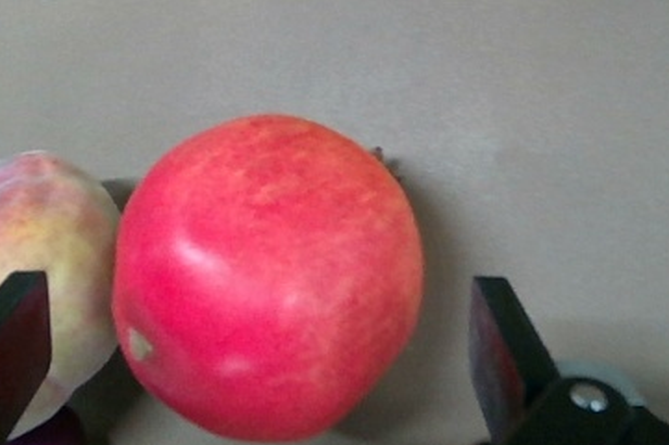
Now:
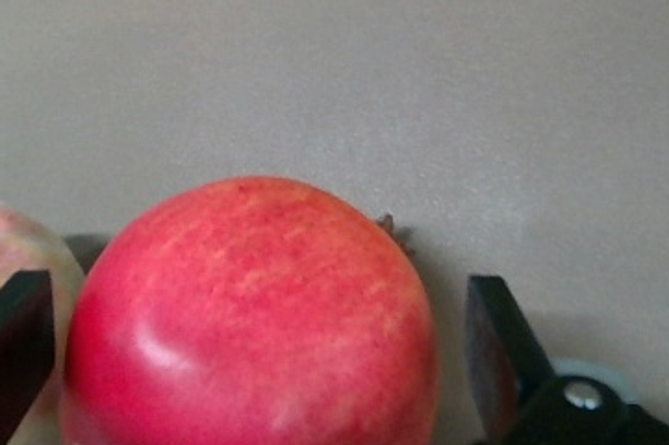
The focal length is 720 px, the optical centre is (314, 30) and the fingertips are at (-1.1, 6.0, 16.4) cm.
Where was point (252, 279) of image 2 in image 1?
[267, 191]
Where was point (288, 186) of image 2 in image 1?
[292, 121]
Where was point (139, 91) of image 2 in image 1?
[155, 53]
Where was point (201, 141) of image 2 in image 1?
[212, 94]
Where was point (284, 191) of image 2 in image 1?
[289, 125]
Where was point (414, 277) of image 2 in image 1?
[400, 193]
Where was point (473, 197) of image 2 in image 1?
[450, 130]
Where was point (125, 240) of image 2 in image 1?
[160, 167]
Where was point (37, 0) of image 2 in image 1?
out of view
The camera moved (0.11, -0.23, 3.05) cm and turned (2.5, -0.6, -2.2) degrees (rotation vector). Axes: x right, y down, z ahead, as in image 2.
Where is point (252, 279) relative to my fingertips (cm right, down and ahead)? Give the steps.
Same point in image 1: (267, 191)
Lens distortion: small
Without the rotation = (267, 191) rotated by (-2.5, 0.6, 2.2) degrees = (267, 222)
Parallax in y = 222 - 279 = -57 px
Pixels from centre = 222 - 30 = 192 px
Depth = (focal length · move down - pixels from centre · move ahead) / parallax = (720 · (-0.23) - 192 · 3.05) / (-57) = (-165.6 - 585.6) / (-57) = -751.2 / (-57) = 13.2 cm
Right of the camera = (x - centre x) · depth / focal length = (252 - 314) · 13.2 / 720 = -1.1 cm
Down from the camera = (y - centre y) · depth / focal length = (279 - 30) · 13.2 / 720 = 4.6 cm
From the fingertips = (right, down, depth) - fingertips = (-1.1, 4.6, 13.2) - (-1.1, 6.0, 16.4) = (0.0, -1.4, -3.2) cm
Would closing now pinch that exact spot? maybe
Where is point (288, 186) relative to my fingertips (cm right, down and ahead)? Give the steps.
Same point in image 1: (292, 121)
Lens distortion: small
Without the rotation = (292, 121) rotated by (-2.5, 0.6, 2.2) degrees = (295, 152)
Parallax in y = 152 - 186 = -34 px
Pixels from centre = 152 - 30 = 122 px
Depth = (focal length · move down - pixels from centre · move ahead) / parallax = (720 · (-0.23) - 122 · 3.05) / (-34) = (-165.6 - 372.1) / (-34) = -537.7 / (-34) = 15.8 cm
Right of the camera = (x - centre x) · depth / focal length = (288 - 314) · 15.8 / 720 = -0.6 cm
Down from the camera = (y - centre y) · depth / focal length = (186 - 30) · 15.8 / 720 = 3.4 cm
From the fingertips = (right, down, depth) - fingertips = (-0.6, 3.4, 15.8) - (-1.1, 6.0, 16.4) = (0.5, -2.6, -0.6) cm
Would closing now pinch that exact spot? no
